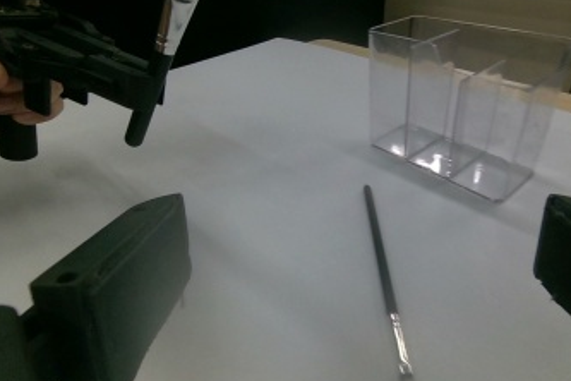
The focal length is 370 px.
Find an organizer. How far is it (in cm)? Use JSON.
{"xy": [467, 78], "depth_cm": 23.2}
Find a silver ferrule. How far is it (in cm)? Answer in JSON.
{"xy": [175, 0], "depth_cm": 19.7}
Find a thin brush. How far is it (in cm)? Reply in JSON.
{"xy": [391, 304], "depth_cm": 19.7}
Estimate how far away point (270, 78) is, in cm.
49.7
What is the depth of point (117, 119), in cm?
41.9
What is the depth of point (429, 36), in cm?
30.4
